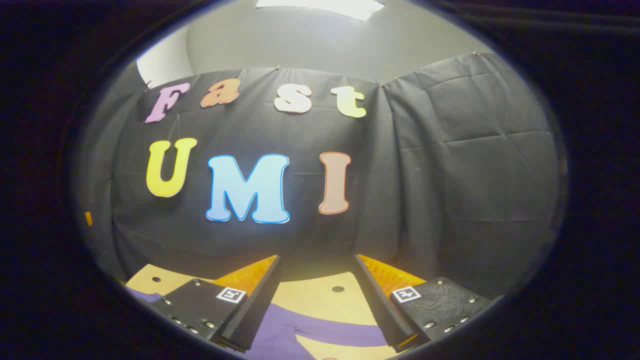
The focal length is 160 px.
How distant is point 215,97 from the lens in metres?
0.642

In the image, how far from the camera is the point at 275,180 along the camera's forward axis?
0.674 m

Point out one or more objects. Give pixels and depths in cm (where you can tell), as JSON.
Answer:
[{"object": "purple band", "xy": [320, 327]}, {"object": "desk", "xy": [320, 300], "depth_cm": 50.5}]

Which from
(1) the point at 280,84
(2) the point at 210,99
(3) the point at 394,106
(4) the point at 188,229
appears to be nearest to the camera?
(4) the point at 188,229

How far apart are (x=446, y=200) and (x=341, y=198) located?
54.2 cm

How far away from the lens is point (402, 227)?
813mm

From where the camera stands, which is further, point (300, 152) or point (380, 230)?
point (380, 230)

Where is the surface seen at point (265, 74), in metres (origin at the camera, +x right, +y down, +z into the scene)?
(-0.353, -0.809, 0.757)

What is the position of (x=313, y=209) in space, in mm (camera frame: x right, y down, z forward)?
(-29, 136, 751)

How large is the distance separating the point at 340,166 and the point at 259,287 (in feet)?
2.526

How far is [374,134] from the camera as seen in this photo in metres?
0.918

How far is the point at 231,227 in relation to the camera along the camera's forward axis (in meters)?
0.592

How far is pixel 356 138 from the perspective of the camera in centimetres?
88.4

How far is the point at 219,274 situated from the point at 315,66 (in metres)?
1.613

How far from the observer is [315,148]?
76.7cm

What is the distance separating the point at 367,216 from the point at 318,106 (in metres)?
0.751

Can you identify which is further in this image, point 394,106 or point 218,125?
point 394,106

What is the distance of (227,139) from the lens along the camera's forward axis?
641mm
